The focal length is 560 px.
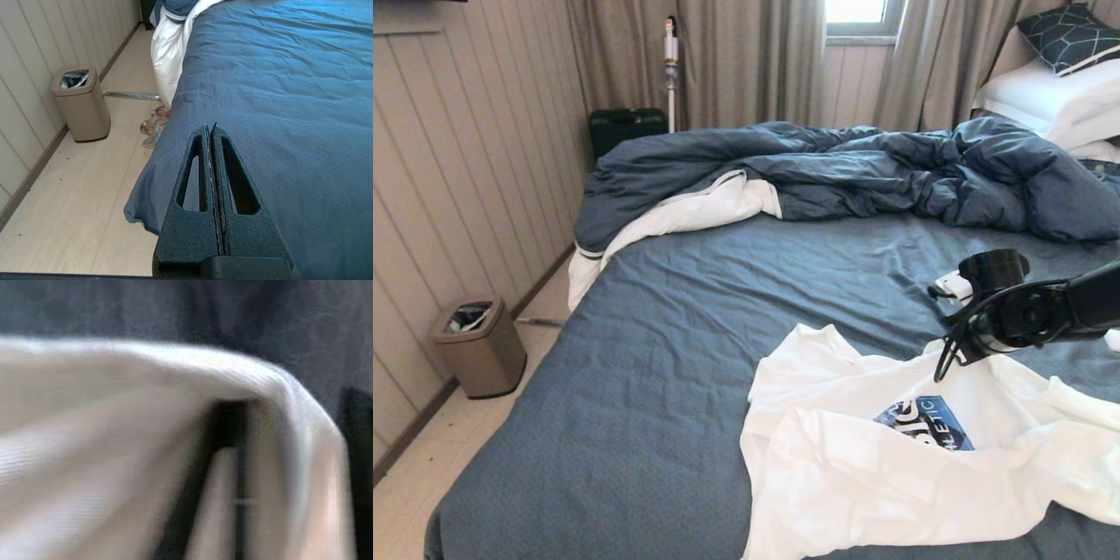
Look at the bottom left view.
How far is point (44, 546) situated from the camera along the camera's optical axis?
138mm

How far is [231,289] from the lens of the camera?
157 mm

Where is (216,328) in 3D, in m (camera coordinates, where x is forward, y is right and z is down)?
(0.156, 0.009, -0.025)

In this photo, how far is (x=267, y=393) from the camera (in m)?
0.129

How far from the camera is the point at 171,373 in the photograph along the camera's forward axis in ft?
0.437

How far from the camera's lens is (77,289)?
5.65 inches

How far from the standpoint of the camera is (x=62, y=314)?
0.143 meters

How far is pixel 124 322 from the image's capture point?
0.149 meters

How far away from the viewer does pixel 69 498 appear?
0.458 ft

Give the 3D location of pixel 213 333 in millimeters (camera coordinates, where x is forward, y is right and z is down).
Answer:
(157, 8, -24)

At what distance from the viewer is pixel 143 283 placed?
150mm
